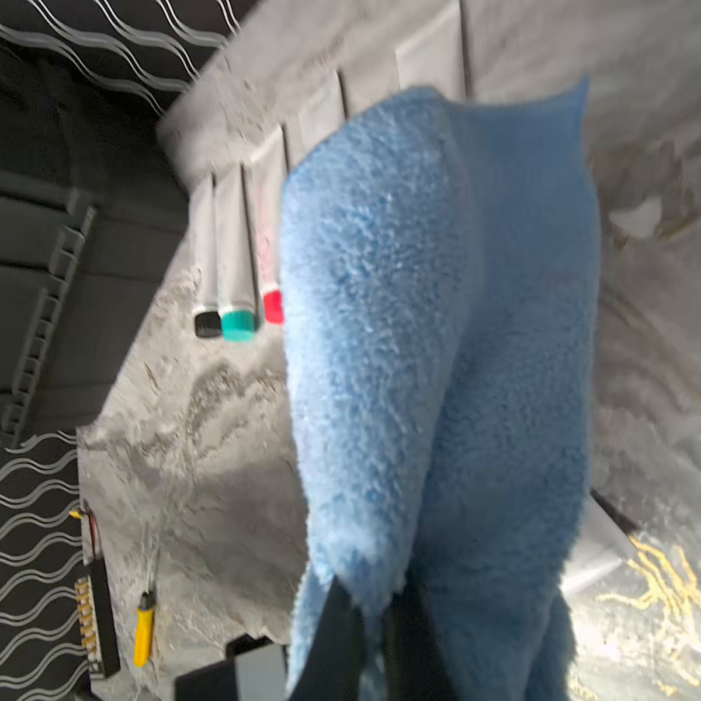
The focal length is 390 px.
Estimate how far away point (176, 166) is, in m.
0.471
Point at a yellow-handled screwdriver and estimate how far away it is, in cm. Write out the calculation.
Location: (145, 611)
Opposite edges: (141, 667), (147, 591)
Size in the image = sqrt((147 - 141)**2 + (667 - 591)**2) = 76 px
Physical size ~ 9.1 cm
Distance = focal length * physical size / size in the image = 390 * 9.1 / 76 = 46.7 cm
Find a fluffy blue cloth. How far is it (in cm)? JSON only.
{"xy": [410, 273], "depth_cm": 8.1}
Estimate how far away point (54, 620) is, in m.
0.648
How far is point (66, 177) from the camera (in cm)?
34.7
